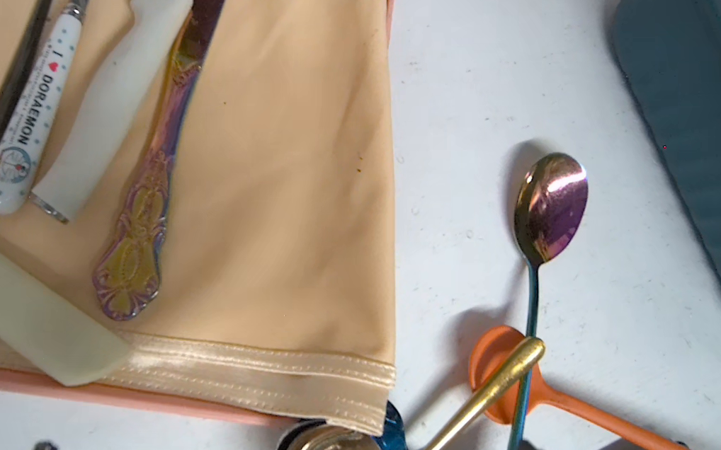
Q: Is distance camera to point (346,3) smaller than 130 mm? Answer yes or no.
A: No
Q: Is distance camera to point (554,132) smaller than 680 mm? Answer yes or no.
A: Yes
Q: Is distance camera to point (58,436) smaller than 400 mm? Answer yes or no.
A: Yes
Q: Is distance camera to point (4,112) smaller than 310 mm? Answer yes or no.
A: Yes
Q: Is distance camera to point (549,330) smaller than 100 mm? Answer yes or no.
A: No
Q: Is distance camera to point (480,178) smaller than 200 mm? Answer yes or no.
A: No
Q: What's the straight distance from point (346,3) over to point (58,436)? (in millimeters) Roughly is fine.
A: 217 mm
